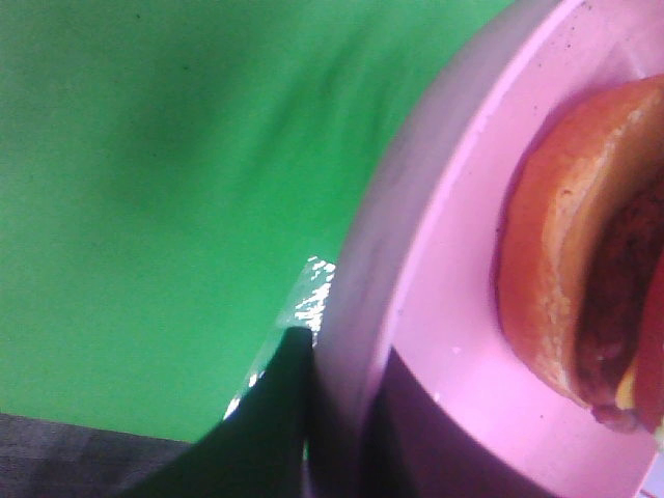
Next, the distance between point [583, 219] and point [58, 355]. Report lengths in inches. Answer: 7.7 in.
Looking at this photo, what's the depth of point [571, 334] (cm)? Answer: 13.6 cm.
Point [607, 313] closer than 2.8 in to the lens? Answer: No.
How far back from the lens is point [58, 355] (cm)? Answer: 20.9 cm.
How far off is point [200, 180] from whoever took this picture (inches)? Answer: 8.8 in.
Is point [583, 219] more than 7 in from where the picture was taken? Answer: No.
